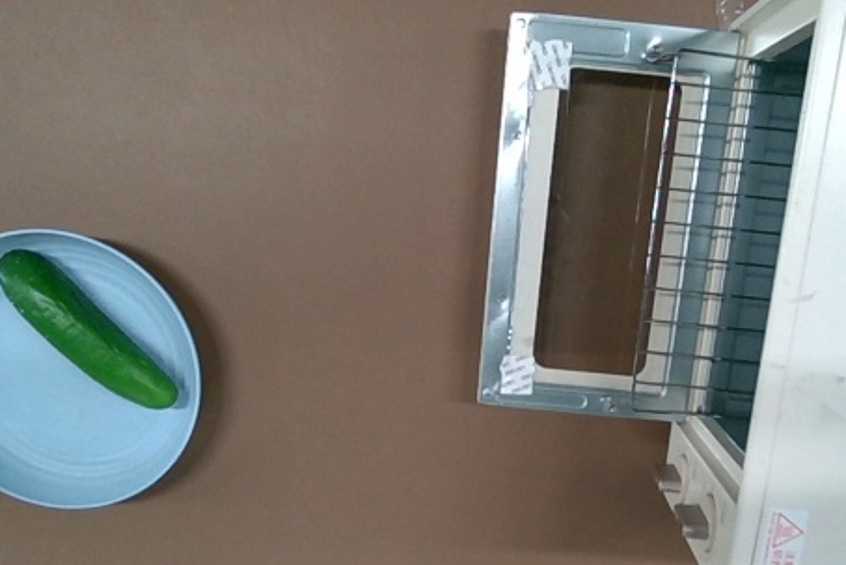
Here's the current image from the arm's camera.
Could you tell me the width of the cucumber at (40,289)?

41 mm

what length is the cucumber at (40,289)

161 mm

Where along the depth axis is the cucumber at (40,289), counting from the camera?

535 mm

